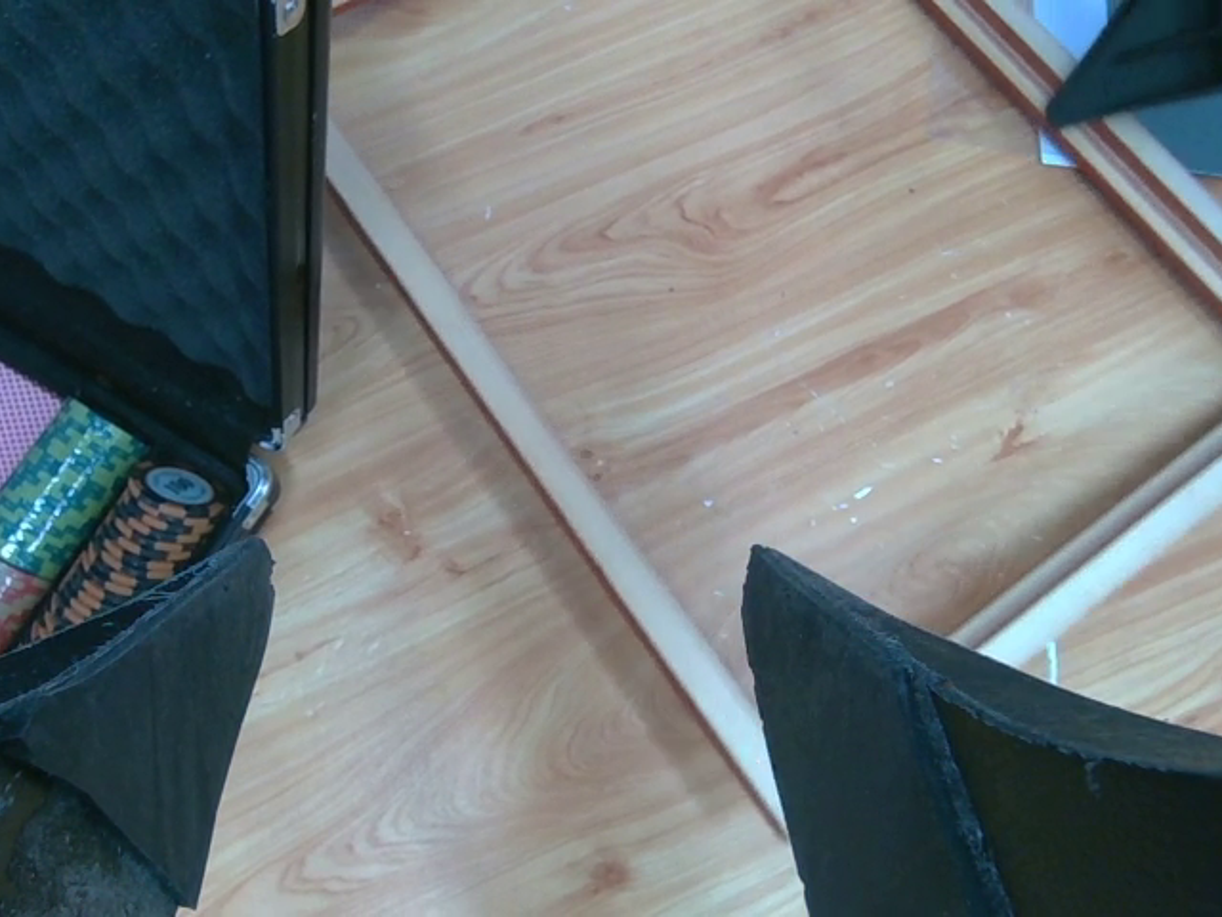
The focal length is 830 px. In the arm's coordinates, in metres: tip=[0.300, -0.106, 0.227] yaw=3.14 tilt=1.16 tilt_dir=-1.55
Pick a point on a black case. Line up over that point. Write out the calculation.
Black case: at (48, 153)
Going straight down, the gripper lands at: (524, 639)
Offset right in the picture ≈ -0.169 m
Offset up in the picture ≈ 0.161 m
Picture right, in the arm's axes = (cos(yaw), sin(yaw)) = (cos(3.14), sin(3.14)) = (-1.000, 0.002)
Picture up, in the arm's axes = (-sin(yaw), cos(yaw)) = (-0.002, -1.000)
Move = offset right × picture right + offset up × picture up = -0.169 × (-1.000, 0.002) + 0.161 × (-0.002, -1.000) = (0.169, -0.161) m
Target = tip + move = (0.300, -0.106) + (0.169, -0.161) = (0.469, -0.267) m
Distance to move = √(0.169² + (-0.161)²) = 0.233 m
Lined up before the move (within 0.02 m)? 0.233 ≥ 0.02, so no
